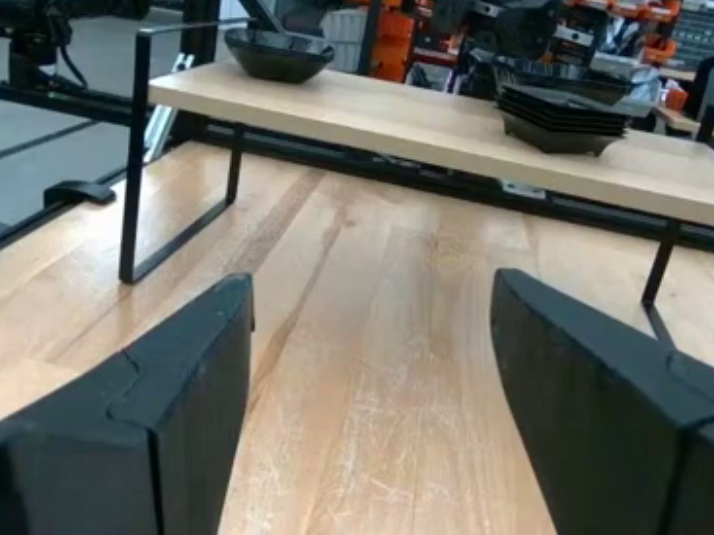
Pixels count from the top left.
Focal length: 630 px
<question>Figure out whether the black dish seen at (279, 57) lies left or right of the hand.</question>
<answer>Left, as far as I can tell.</answer>
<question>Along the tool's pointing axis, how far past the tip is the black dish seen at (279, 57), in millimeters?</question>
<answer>377 millimeters ahead.</answer>
